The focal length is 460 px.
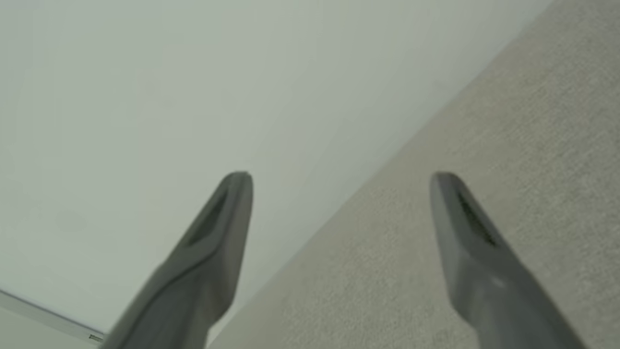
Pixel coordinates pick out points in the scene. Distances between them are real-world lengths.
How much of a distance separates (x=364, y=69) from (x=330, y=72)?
0.159 feet

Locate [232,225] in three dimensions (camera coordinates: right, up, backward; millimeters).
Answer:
(-16, -10, -93)

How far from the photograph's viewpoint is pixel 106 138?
76.5 centimetres

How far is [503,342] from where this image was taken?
0.068 meters

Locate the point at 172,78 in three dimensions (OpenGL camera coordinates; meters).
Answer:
(-0.204, 0.143, -0.678)

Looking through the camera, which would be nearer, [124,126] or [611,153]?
[611,153]

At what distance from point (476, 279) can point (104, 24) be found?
0.686 m

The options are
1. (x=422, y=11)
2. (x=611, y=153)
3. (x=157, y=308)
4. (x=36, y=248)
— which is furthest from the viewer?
(x=36, y=248)

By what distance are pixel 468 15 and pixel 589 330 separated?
1.535 feet

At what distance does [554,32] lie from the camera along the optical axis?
32.6 cm

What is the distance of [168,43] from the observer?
644 millimetres

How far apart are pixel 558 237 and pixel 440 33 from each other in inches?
16.56

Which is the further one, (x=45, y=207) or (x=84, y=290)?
(x=84, y=290)

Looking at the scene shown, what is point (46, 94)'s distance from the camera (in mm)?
729

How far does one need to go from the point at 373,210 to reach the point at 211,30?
35.5cm

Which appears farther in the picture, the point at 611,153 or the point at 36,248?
the point at 36,248

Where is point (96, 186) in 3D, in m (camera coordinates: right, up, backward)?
(-0.386, -0.022, -0.839)

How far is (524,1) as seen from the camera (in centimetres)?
53.7

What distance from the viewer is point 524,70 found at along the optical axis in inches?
13.12

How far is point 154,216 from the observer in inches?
34.05

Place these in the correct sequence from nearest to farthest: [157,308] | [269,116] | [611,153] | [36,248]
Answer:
1. [157,308]
2. [611,153]
3. [269,116]
4. [36,248]

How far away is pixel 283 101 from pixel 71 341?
32.89 inches

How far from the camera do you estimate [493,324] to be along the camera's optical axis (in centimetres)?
7.1
